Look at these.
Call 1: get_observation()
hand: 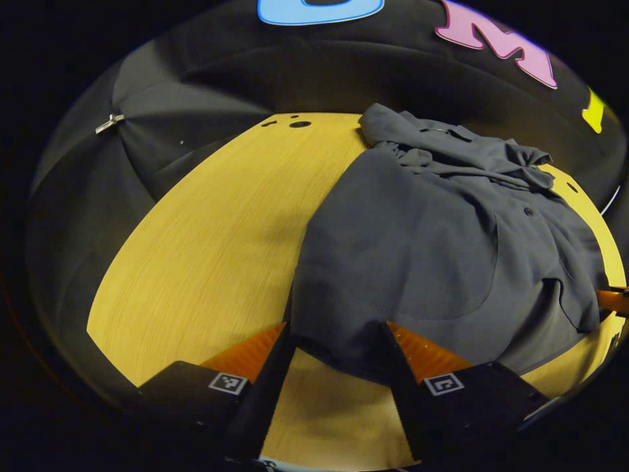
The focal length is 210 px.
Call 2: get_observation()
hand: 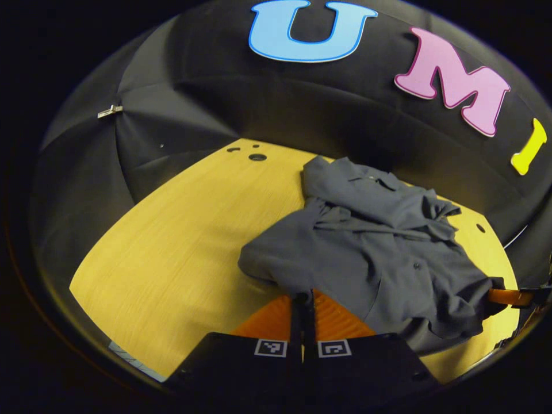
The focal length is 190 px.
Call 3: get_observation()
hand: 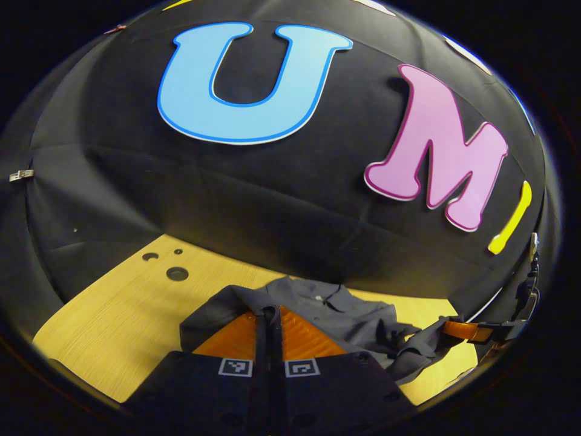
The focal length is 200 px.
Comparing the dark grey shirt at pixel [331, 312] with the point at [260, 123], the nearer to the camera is the point at [260, 123].
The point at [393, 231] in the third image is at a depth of 13.8 inches.
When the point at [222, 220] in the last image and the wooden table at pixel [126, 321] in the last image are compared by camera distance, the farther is the point at [222, 220] in the last image.
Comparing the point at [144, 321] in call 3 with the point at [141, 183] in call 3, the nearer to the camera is the point at [144, 321] in call 3.
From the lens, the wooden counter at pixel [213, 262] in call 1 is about 7.5 inches away.
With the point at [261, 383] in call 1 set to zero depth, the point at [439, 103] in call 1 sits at 11.3 inches.
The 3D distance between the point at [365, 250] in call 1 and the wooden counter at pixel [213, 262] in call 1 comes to 5.7 inches.
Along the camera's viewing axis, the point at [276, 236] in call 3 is 15.8 inches out.
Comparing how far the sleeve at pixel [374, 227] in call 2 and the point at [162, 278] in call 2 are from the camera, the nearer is the point at [162, 278] in call 2.
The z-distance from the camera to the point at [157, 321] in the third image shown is 9.5 inches.
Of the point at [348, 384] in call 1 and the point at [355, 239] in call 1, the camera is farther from the point at [355, 239] in call 1.
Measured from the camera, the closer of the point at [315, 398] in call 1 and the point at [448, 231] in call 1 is the point at [315, 398] in call 1.
